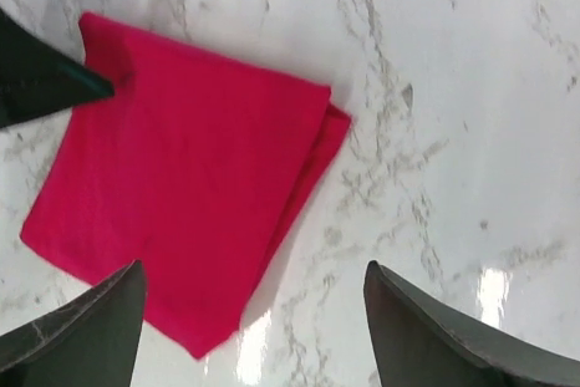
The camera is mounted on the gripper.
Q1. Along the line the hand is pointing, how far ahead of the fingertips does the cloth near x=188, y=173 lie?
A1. The cloth is 17.4 cm ahead.

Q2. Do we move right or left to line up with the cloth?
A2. Left!

